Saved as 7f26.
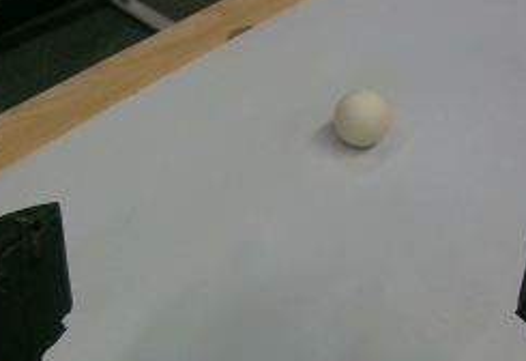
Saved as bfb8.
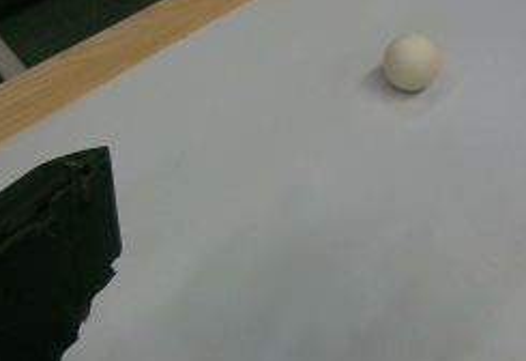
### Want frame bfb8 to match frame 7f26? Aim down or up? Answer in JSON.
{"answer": "up"}

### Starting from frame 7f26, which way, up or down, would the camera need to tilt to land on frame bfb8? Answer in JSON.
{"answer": "down"}

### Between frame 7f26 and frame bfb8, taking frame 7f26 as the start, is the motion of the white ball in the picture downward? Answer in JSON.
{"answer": "no"}

